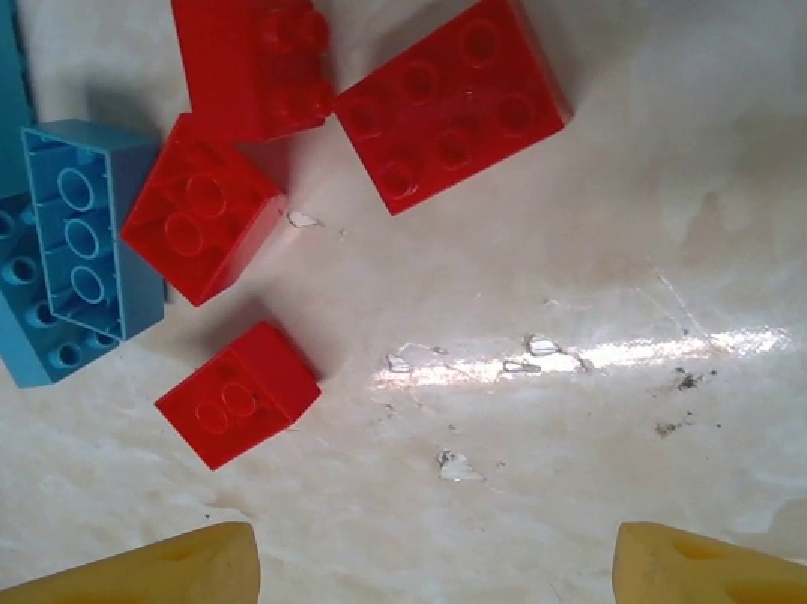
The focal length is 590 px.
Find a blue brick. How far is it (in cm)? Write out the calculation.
Position in the image: (90, 167)
Endpoints: (89, 122), (100, 331)
Apparent size = sqrt((100 - 89)^2 + (331 - 122)^2) = 209 px
Actual size: about 6.6 cm
Depth = focal length * actual size / apparent size = 590 * 6.6 / 209 = 18.6 cm
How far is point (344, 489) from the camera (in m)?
0.225
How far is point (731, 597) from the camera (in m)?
0.068
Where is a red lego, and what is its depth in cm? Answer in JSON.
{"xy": [254, 47], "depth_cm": 13.1}
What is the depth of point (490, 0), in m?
0.123
